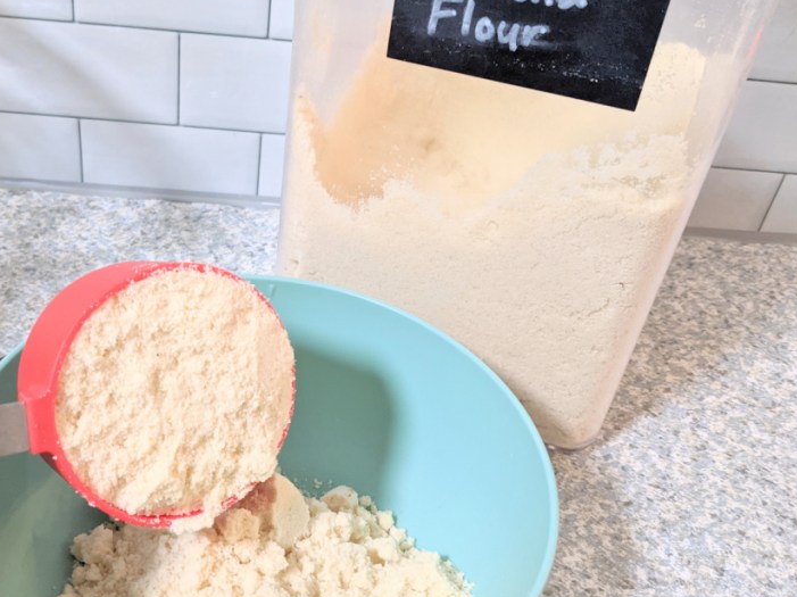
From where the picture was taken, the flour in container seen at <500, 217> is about 15.1 in away.
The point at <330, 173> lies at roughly 16.1 in from the camera.
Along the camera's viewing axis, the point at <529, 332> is 15.9 in out.
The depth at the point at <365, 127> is 15.5 in.
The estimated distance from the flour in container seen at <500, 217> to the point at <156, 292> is 5.3 in.
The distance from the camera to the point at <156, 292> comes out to 13.7 in.
